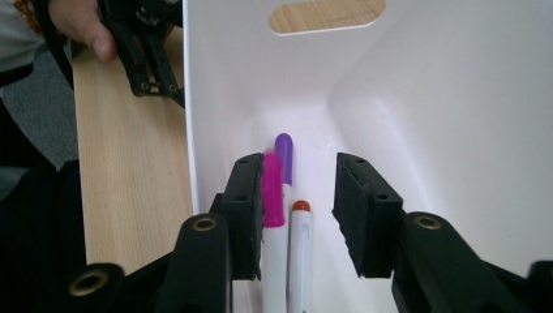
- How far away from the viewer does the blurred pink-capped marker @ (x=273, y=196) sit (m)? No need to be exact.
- 0.22 m from the camera.
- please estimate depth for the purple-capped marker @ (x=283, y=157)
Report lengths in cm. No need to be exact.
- Maybe 24 cm.
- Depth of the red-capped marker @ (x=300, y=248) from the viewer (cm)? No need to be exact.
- I'd say 21 cm.
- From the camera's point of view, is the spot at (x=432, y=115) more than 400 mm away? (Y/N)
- N.
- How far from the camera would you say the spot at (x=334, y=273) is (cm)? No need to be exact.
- About 22 cm.
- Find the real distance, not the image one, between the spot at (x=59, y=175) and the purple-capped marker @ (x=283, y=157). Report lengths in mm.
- About 272 mm apart.
